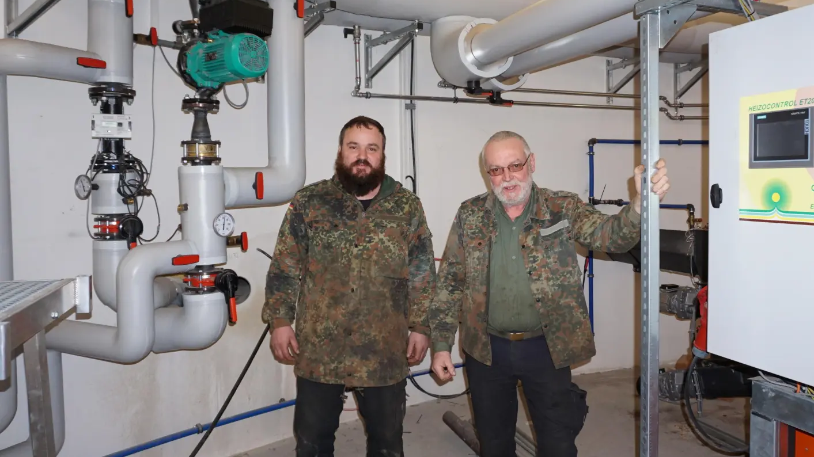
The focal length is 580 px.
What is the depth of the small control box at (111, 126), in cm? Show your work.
Edges: (91, 126), (131, 127)
Physical size: about 15.7 cm
Apparent size = sqrt((131 - 91)^2 + (127 - 126)^2) = 40 px
Distance from the camera = focal length * physical size / apparent size = 580 * 15.7 / 40 = 227.7 cm
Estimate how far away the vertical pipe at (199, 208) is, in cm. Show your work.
Edges: (200, 165), (203, 265)
Physical size: about 38.0 cm
Apparent size = sqrt((203 - 200)^2 + (265 - 165)^2) = 100 px
Distance from the camera = focal length * physical size / apparent size = 580 * 38.0 / 100 = 220.4 cm
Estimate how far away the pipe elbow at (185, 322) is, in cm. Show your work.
Edges: (154, 322), (227, 322)
Physical size: about 28.2 cm
Apparent size = 227 - 154 = 73 px
Distance from the camera = focal length * physical size / apparent size = 580 * 28.2 / 73 = 224.1 cm
